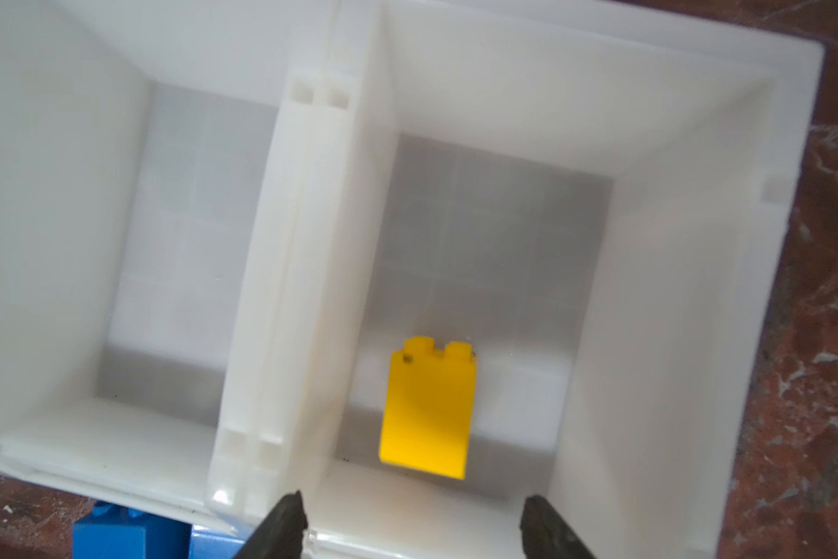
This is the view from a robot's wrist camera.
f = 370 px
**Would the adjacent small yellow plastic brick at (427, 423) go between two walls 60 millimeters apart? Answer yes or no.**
yes

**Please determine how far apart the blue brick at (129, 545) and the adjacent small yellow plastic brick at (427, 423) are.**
135 millimeters

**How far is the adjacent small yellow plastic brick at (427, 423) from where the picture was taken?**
137 millimeters

